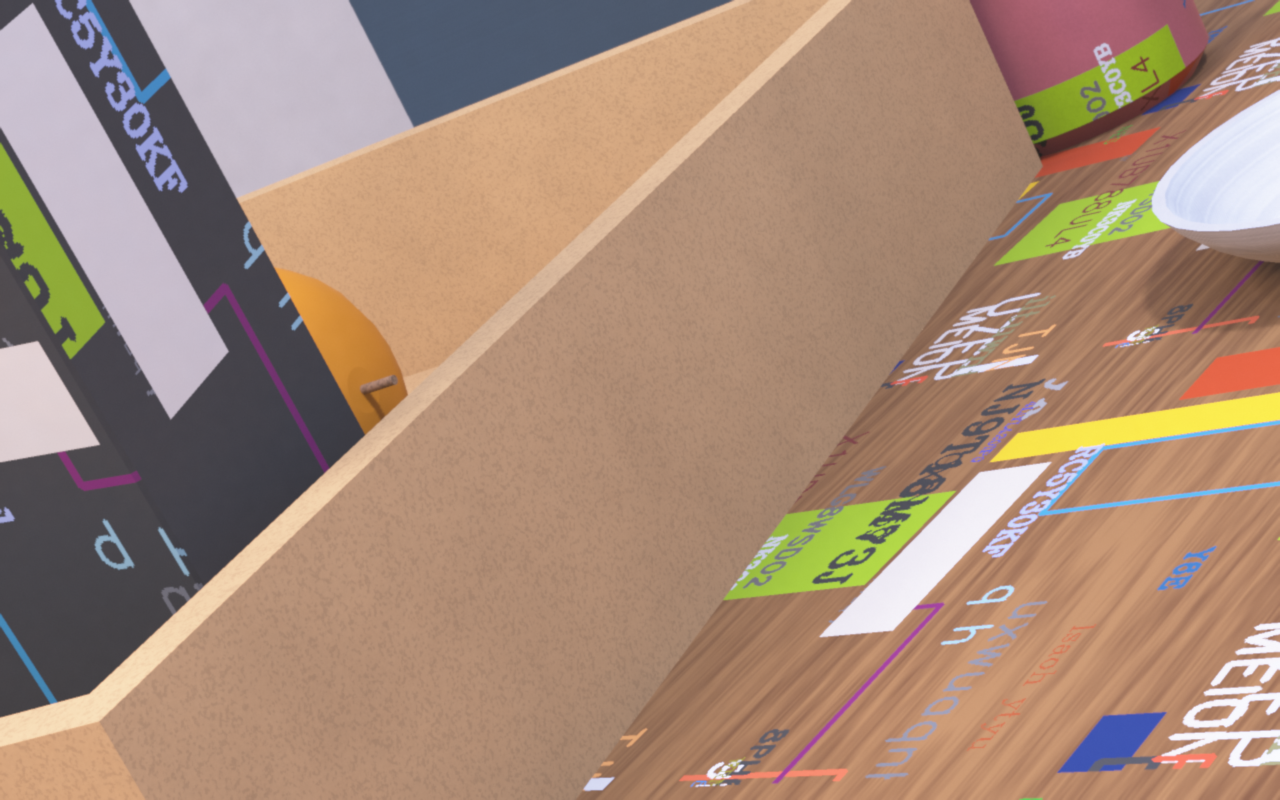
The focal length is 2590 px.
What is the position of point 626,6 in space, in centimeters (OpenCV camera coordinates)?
(-2.0, -59.4, 390.7)

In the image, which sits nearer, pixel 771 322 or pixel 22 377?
pixel 22 377

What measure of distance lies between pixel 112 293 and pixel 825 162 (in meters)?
0.223

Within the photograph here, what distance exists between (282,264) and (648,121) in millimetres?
146

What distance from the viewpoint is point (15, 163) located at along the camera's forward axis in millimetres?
424

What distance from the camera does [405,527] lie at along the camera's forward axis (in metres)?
0.450

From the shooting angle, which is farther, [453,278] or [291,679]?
[453,278]

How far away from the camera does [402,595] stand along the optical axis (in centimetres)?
44.5

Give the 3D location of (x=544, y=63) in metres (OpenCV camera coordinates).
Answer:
(-0.148, -0.520, 3.999)

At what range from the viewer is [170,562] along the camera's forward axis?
17.65 inches

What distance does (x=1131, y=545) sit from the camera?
1.511 ft

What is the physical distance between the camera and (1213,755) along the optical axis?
1.244 ft

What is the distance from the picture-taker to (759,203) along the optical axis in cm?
58.3

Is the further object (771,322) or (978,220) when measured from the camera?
(978,220)

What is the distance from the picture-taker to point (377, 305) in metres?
0.823

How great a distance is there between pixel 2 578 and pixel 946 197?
28.9cm

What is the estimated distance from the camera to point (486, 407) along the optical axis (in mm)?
478

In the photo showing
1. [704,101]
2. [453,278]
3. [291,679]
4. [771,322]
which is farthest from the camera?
[453,278]

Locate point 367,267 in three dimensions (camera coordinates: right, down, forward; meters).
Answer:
(-0.086, -0.042, 0.818)

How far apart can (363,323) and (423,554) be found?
0.215m

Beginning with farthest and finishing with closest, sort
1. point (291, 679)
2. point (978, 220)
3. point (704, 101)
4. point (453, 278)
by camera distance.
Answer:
1. point (453, 278)
2. point (704, 101)
3. point (978, 220)
4. point (291, 679)

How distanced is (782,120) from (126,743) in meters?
0.270

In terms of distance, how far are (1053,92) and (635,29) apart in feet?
10.631
